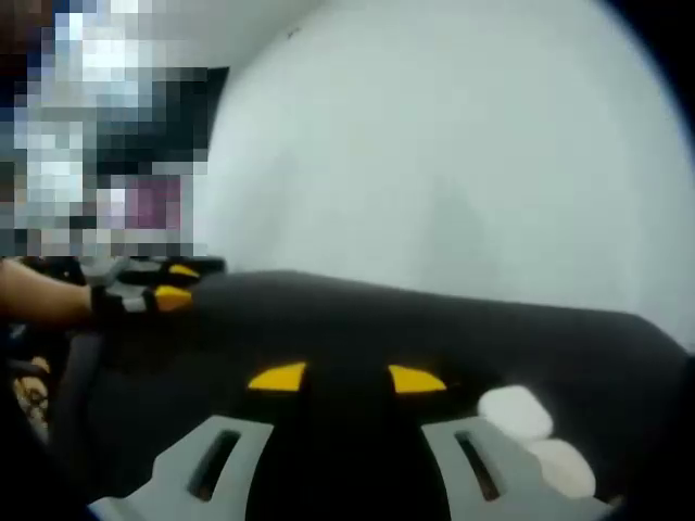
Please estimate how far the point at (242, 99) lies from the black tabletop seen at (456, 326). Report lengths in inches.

~69.8in

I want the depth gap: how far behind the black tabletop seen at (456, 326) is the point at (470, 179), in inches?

~6.9in

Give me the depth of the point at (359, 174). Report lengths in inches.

~27.1in

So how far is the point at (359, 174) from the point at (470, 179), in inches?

~13.5in

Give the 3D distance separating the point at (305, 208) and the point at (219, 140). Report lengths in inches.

~49.4in

